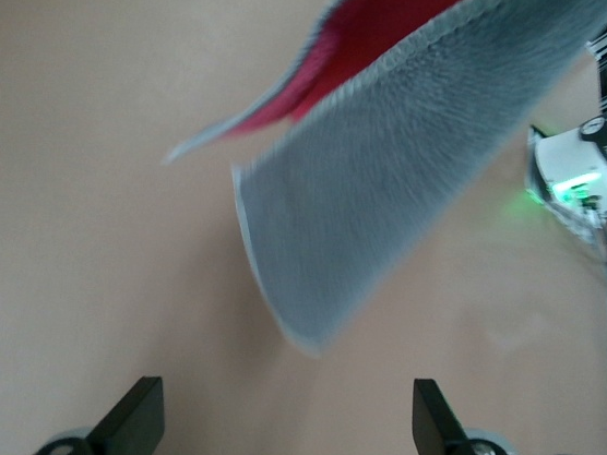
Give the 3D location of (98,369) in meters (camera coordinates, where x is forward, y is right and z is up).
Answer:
(0.360, -0.173, -0.120)

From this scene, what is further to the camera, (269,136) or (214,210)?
(269,136)

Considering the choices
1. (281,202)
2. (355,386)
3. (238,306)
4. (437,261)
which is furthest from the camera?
(437,261)

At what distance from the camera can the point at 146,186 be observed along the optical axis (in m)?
0.434

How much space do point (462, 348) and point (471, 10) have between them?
53.2cm

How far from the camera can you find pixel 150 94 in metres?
0.471

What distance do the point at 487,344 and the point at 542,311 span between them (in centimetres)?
16.5

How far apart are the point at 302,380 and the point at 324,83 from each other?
13.76 inches

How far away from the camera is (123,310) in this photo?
0.386 metres

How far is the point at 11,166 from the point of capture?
0.379 meters

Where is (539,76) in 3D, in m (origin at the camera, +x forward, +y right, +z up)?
(0.134, 0.076, 0.049)

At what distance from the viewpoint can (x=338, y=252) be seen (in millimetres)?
191

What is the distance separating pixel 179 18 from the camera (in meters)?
0.527

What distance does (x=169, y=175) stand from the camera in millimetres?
450

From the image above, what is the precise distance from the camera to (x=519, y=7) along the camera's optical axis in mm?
126

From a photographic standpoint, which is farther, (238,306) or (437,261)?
(437,261)

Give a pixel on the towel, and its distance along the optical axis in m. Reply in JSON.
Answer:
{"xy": [401, 180], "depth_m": 0.165}

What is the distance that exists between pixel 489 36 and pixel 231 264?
1.185 ft
